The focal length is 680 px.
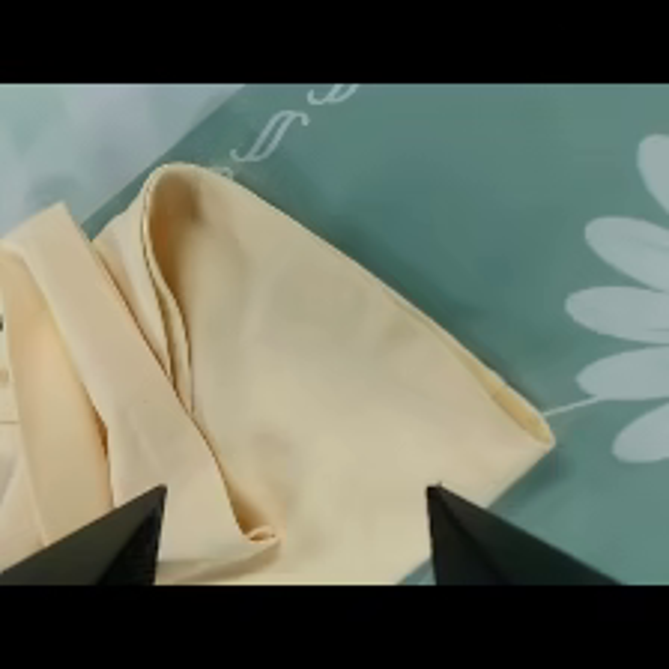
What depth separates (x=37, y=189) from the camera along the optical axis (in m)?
0.30

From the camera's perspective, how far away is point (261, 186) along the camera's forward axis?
0.23 meters

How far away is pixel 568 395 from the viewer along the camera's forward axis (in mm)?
199

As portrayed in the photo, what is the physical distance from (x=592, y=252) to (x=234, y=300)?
12.3 centimetres

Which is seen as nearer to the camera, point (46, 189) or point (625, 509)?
point (625, 509)

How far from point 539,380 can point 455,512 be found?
0.05 meters

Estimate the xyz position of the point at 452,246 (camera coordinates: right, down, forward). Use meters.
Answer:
(0.048, -0.037, 0.204)

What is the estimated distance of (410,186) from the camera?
20.5 cm

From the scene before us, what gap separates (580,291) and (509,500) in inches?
2.82

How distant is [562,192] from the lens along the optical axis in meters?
0.18

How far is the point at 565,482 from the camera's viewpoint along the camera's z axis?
20.8 cm

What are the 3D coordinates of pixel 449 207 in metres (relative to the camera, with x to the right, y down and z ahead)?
(0.046, -0.048, 0.200)

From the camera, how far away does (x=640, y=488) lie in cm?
19.6

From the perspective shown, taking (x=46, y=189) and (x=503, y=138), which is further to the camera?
(x=46, y=189)

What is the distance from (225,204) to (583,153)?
117 millimetres

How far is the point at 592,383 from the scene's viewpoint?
0.19 metres

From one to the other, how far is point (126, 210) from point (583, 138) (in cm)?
16.2

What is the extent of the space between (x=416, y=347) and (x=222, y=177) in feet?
0.29

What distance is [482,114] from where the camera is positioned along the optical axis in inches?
7.37

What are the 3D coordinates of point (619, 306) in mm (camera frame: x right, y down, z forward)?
(88, -18, 183)
